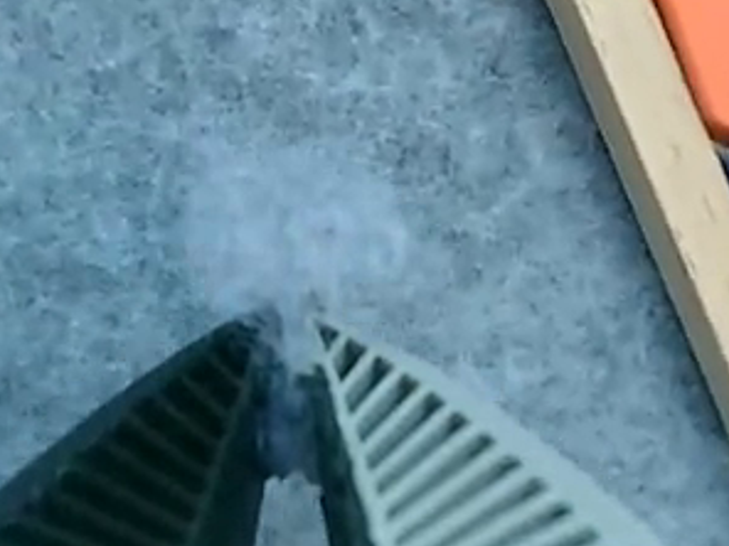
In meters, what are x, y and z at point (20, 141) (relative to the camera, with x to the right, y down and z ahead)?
(-0.039, -0.015, 0.126)

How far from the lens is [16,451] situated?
0.417 feet

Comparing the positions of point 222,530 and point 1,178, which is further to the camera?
point 1,178

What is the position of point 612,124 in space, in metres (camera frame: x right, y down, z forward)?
(0.030, -0.018, 0.132)

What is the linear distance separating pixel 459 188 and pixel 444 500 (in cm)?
4.7

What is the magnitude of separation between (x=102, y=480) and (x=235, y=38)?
0.06 metres

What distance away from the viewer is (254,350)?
0.395ft

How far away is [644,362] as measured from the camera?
0.451ft

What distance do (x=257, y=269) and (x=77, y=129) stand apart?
2.6cm

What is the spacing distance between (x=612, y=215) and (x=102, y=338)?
0.206ft

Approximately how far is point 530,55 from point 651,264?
0.03 meters

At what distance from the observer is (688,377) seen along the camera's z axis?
0.14 meters

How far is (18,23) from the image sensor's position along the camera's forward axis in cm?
12.6

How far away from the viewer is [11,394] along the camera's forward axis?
0.416 feet

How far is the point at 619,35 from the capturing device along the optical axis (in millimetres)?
128

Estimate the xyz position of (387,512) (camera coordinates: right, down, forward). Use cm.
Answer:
(0.2, 2.0, 9.6)

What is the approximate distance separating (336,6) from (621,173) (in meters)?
0.04

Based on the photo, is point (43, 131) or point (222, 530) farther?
point (43, 131)

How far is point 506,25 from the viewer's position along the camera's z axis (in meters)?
0.14

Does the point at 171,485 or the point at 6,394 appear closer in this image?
the point at 171,485

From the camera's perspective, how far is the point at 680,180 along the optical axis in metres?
0.13
